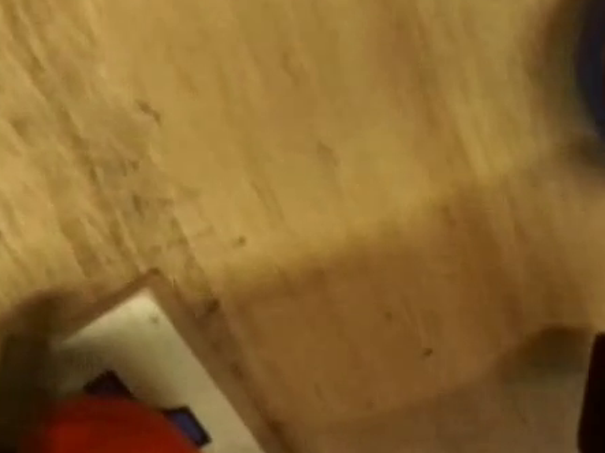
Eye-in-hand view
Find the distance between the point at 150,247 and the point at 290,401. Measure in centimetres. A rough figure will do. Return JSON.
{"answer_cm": 4}
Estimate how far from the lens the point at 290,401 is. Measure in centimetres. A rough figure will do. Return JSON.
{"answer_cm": 18}
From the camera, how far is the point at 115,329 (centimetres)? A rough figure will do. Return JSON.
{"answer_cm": 16}
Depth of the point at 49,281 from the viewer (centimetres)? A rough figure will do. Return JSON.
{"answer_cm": 17}
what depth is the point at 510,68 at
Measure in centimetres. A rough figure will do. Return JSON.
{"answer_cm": 16}
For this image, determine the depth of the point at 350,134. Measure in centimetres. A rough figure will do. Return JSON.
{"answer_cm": 16}
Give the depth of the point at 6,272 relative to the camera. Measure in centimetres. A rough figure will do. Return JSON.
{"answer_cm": 17}
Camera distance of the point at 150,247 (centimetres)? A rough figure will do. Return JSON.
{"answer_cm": 17}
